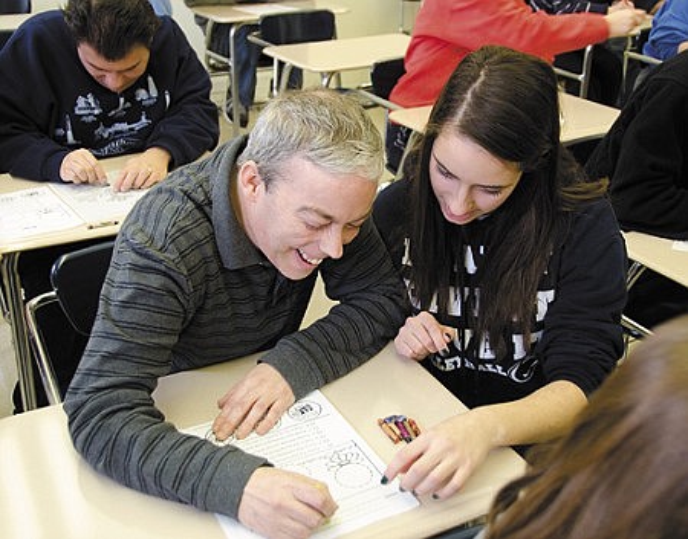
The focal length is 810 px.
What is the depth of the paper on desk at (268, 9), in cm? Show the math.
Opposite edges: (238, 10), (298, 7)
True size ≈ 32.5 cm
Size in the image = √((298 − 238)² + (10 − 7)²) = 60 px
Distance = focal length × true size ÷ size in the image = 810 × 32.5 ÷ 60 = 438.8 cm
